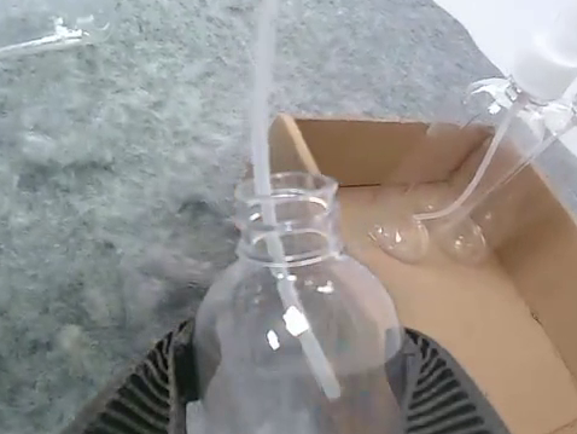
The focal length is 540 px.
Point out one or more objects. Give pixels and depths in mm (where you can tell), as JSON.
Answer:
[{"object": "cardboard box", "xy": [495, 308], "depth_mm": 292}, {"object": "clear open-necked bottle", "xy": [296, 349]}]

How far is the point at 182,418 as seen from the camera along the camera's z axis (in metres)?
0.102

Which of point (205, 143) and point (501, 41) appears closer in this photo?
point (205, 143)

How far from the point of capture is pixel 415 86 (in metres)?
0.402

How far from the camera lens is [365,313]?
0.365 ft

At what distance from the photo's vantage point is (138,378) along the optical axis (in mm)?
104

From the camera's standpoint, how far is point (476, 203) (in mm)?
286

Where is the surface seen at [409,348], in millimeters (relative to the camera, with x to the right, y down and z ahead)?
(26, 28, 114)

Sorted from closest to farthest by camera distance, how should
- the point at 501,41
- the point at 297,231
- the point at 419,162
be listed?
the point at 297,231 → the point at 419,162 → the point at 501,41

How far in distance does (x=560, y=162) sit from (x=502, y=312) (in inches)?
3.45

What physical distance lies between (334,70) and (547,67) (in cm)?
18.2

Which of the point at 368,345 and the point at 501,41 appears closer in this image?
the point at 368,345

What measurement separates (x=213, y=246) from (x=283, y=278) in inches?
5.28

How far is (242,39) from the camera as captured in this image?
34.2 centimetres

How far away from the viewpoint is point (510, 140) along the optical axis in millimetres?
245

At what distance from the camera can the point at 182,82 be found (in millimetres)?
296

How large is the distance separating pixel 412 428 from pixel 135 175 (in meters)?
0.186

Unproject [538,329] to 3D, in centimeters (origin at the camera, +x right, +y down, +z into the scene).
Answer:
(13.8, 6.2, 29.5)
